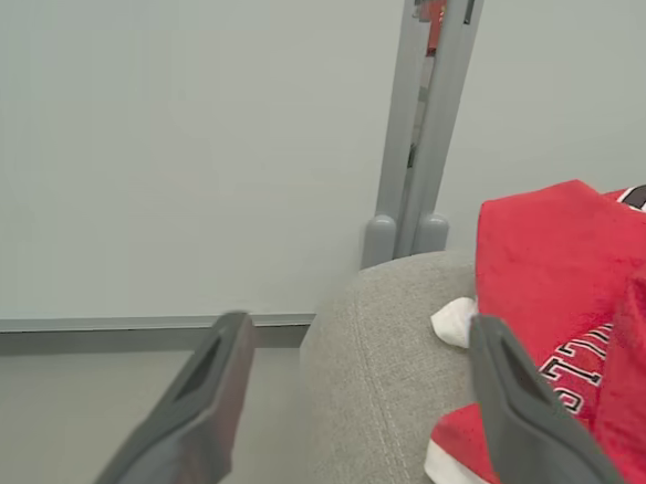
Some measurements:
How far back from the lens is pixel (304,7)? 58.5 cm
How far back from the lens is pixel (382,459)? 27.3 cm
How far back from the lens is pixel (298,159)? 66.1 cm
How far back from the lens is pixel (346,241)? 72.3 cm
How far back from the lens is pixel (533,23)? 61.6 cm
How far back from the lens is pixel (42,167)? 63.3 cm
